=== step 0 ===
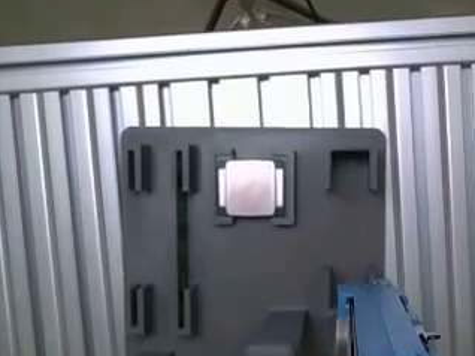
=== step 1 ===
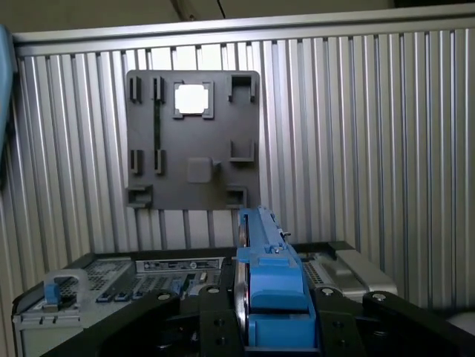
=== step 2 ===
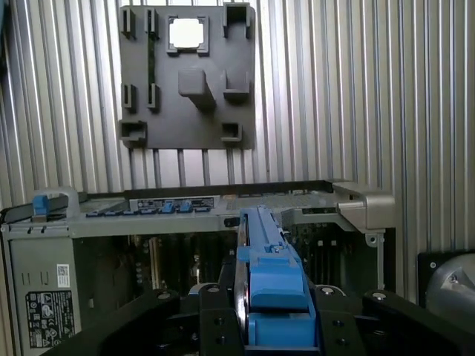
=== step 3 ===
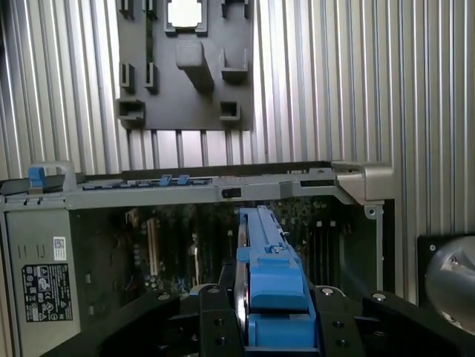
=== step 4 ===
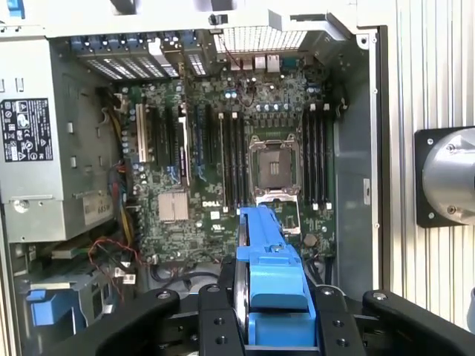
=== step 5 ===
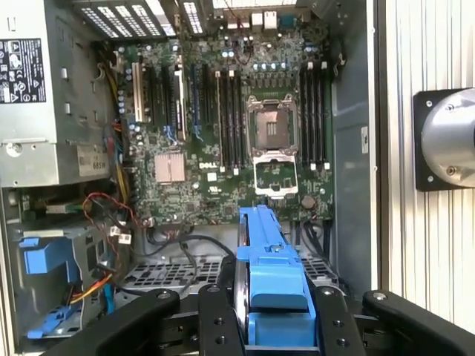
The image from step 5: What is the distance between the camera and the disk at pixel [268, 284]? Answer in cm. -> 9.9 centimetres
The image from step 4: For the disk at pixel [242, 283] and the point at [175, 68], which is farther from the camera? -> the point at [175, 68]
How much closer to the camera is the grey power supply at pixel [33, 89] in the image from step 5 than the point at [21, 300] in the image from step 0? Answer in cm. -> 19.9 centimetres
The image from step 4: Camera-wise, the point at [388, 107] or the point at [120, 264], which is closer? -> the point at [388, 107]
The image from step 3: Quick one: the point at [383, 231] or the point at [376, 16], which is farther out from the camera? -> the point at [376, 16]
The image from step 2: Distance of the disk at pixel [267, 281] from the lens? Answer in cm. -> 10.3 centimetres
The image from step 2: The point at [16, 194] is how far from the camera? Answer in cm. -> 46.3 centimetres
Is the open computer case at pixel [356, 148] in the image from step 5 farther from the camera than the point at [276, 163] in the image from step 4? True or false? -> false
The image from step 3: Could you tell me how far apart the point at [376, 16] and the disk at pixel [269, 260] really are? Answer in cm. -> 48.9 centimetres
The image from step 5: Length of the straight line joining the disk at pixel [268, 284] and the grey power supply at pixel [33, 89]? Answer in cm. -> 32.4 centimetres
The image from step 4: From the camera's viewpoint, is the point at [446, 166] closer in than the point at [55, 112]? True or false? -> false
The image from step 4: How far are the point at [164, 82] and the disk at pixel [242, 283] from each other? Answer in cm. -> 39.7 centimetres
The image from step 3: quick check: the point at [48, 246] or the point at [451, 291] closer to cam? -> the point at [48, 246]
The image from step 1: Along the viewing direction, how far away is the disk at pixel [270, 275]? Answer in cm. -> 11.2 centimetres
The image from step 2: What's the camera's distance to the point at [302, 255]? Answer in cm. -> 46.1 centimetres
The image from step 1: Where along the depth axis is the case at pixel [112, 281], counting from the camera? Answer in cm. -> 37.8 centimetres
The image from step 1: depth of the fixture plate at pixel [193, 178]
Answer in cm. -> 32.4 centimetres
